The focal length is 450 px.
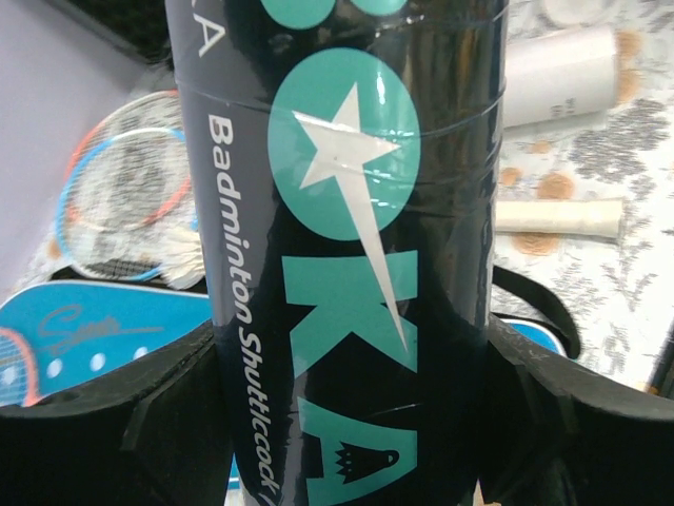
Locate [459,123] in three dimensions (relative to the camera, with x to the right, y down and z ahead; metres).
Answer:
(0.020, -0.021, 0.072)

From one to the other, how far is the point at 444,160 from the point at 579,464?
0.049 metres

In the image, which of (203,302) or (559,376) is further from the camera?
(203,302)

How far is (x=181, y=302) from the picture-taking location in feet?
1.580

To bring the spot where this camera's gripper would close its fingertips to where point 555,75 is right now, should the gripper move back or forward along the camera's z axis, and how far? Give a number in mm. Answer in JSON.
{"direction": "forward", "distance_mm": 190}

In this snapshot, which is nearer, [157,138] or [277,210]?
[277,210]

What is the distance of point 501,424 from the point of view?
9.6cm

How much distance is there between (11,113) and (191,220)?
27.5 centimetres

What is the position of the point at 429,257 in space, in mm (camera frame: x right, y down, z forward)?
(16, 1, 77)

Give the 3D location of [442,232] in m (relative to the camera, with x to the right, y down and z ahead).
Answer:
(0.018, -0.004, 0.077)

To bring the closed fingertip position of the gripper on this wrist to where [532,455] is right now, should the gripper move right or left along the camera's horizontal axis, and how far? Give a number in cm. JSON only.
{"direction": "right", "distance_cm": 2.7}

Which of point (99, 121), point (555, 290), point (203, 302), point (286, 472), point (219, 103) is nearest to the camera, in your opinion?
point (219, 103)

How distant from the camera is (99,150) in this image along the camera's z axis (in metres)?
0.636

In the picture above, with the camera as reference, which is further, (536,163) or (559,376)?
(536,163)

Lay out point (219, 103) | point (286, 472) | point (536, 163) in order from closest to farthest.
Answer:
point (219, 103)
point (286, 472)
point (536, 163)

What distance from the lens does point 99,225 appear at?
59.7 cm

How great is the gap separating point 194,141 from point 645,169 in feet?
1.248

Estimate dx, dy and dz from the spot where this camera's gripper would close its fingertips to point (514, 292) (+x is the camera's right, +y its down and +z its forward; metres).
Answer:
(0.135, 0.011, 0.206)

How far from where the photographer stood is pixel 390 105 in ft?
0.220

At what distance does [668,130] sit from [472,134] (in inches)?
14.66

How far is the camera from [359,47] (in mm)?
64

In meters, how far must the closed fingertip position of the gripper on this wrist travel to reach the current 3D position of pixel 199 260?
0.354

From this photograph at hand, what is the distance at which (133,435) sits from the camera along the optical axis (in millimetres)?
67

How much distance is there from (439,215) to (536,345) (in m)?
0.048

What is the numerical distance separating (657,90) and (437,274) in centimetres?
39.9

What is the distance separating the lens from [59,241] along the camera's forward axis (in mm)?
617

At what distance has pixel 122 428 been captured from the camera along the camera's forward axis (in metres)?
0.064
